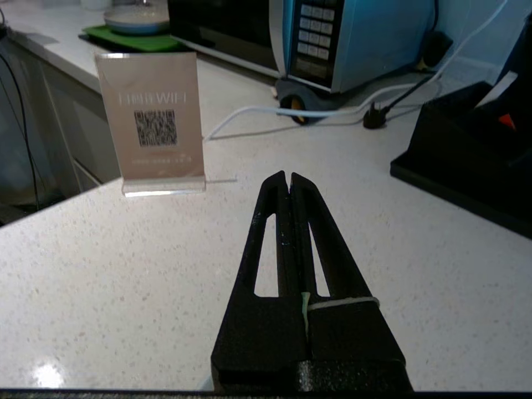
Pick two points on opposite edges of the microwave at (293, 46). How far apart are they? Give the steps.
True span ~ 50.3 cm
Edges: (189, 46), (420, 46)
Span in the image = 420 - 189 = 231 px
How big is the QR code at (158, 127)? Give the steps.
True span ~ 4.2 cm
Edges: (137, 129), (175, 127)
Span in the image = sqrt((175 - 137)**2 + (129 - 127)**2) = 38 px
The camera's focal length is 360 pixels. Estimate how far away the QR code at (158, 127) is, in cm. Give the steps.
Distance from the camera = focal length * true span / span in the image = 360 * 4.2 / 38 = 39.8 cm
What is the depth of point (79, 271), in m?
0.342
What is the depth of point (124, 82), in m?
0.371
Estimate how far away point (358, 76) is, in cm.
64.9
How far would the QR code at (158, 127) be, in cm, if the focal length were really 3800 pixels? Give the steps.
Distance from the camera = focal length * true span / span in the image = 3800 * 4.2 / 38 = 420.0 cm
